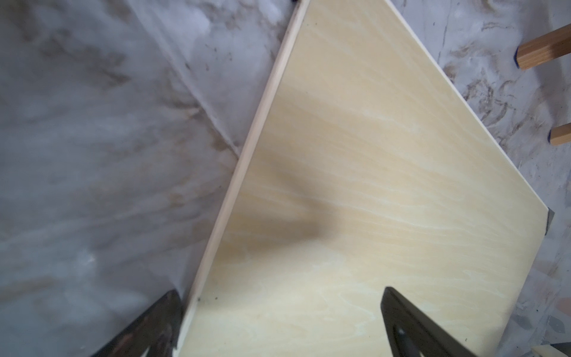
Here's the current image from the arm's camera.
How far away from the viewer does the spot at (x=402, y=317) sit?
7.6 centimeters

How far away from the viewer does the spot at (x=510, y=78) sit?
19.1 centimeters

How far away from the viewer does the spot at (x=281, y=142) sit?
10.2 centimeters

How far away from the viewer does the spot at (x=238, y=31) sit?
8.5 centimeters

